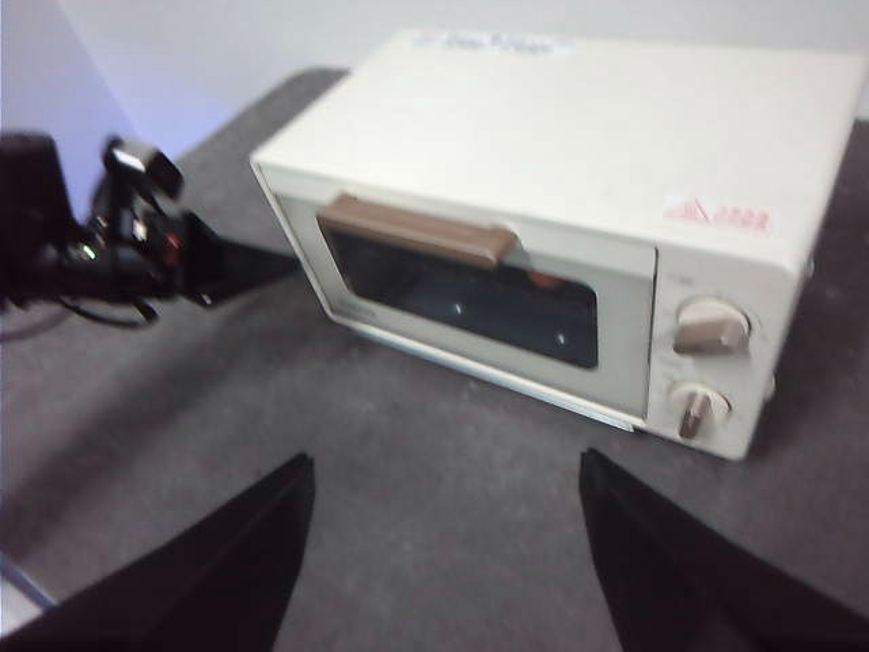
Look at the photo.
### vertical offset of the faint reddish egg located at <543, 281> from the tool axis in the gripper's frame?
It's 4.2 centimeters down.

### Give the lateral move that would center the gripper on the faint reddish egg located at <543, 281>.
Looks like 6.1 centimeters to the right.

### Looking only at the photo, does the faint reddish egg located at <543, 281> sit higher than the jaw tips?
Yes.

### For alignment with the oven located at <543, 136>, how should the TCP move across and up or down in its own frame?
Go 6.2 centimeters to the right and 4.3 centimeters up.

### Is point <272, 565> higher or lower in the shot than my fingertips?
Point <272, 565> is lower in the shot.

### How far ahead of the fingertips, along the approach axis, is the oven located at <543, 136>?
Still 29.8 centimeters.

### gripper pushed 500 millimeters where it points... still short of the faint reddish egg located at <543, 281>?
No

